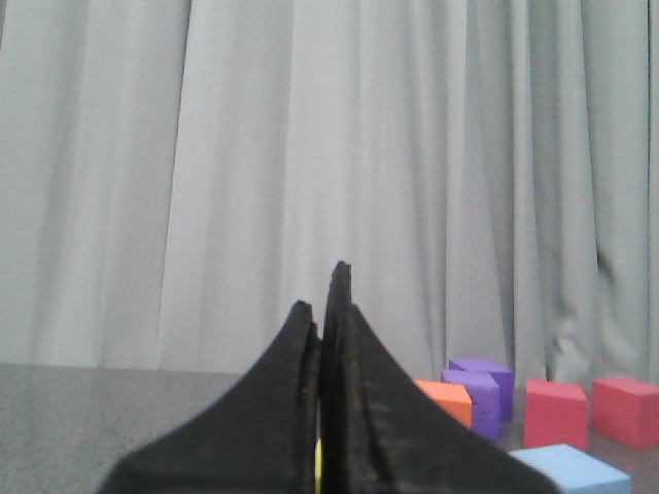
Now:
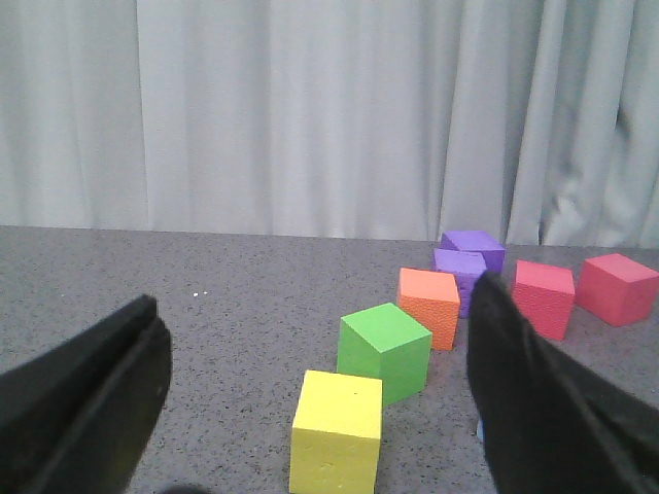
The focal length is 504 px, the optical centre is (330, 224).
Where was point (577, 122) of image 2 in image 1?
[562, 265]
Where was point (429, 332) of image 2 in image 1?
hidden
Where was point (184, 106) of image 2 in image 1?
[205, 247]
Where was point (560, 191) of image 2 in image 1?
[559, 332]
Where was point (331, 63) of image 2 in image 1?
[337, 210]
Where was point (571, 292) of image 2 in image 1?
[584, 399]
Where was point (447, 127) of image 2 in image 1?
[443, 266]
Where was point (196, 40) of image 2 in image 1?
[221, 192]
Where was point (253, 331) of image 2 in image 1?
hidden
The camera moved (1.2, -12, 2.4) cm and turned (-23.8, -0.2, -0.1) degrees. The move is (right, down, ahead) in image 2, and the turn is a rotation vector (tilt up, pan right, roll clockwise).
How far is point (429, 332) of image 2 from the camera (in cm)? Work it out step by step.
Same point in image 1: hidden, so can't triangulate
Depth: about 45.3 cm
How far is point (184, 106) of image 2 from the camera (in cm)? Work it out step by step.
Same point in image 1: (205, 247)
Lens distortion: small
Corrected for the turn = (205, 247) rotated by (23.8, 0.2, 0.1) degrees = (198, 28)
Parallax in y = 28 - 106 = -78 px
Pixels from centre = 28 - 224 = -196 px
Depth = (focal length * move down - pixels from centre * move ahead) / parallax = (504 * (-12) - (-196) * 2.4) / (-78) = (-6048 - (-470.4)) / (-78) = -5577.6 / (-78) = 71.5 cm
